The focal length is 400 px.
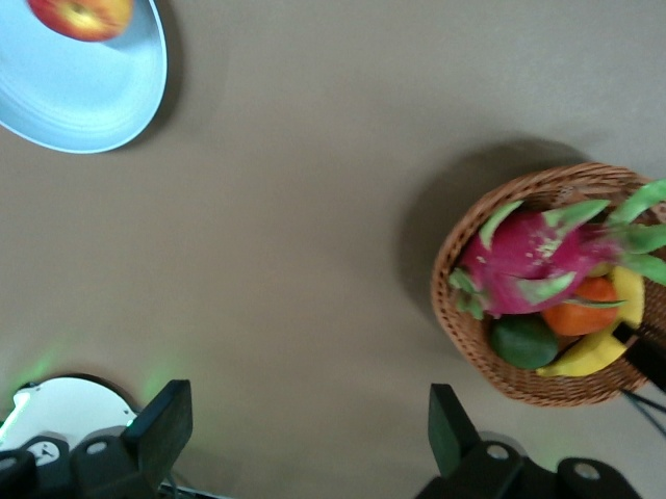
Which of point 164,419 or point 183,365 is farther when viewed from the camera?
point 183,365

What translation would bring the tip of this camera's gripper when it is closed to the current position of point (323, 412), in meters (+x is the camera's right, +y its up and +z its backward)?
(-0.009, -0.177, -0.443)

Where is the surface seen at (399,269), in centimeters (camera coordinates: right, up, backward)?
(7.4, -1.9, -47.3)

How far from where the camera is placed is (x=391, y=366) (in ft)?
1.824

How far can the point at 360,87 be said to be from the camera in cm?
36.8

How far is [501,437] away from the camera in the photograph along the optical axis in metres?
0.634

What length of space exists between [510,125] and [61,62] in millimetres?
412

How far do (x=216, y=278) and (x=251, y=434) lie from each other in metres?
0.300

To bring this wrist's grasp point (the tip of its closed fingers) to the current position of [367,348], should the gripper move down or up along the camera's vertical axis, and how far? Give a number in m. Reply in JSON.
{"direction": "down", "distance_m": 0.065}

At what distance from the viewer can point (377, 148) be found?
398mm

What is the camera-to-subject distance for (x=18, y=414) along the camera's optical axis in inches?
21.41

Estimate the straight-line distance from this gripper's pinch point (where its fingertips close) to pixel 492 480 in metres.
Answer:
0.086

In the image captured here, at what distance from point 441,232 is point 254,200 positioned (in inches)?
8.15

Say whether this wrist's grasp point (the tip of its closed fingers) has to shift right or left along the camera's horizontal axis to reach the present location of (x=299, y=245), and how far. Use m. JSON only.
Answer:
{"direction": "left", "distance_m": 0.031}

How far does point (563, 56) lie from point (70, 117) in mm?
454

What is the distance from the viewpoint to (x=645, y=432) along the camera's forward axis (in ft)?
2.053

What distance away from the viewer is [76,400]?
22.01 inches

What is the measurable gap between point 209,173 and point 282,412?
1.248 ft

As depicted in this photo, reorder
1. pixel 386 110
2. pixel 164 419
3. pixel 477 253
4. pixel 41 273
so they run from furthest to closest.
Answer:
pixel 41 273 → pixel 386 110 → pixel 477 253 → pixel 164 419

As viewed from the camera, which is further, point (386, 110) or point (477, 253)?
point (386, 110)

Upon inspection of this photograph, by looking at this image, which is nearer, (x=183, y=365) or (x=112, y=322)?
(x=112, y=322)

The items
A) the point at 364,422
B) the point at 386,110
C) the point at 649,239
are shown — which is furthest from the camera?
the point at 364,422

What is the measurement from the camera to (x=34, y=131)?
37.4 centimetres

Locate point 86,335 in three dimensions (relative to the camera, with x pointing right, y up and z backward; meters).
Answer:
(-0.329, -0.108, -0.528)

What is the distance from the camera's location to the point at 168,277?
1.573ft

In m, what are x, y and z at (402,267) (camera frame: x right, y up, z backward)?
(0.077, -0.016, -0.471)

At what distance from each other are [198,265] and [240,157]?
0.145m
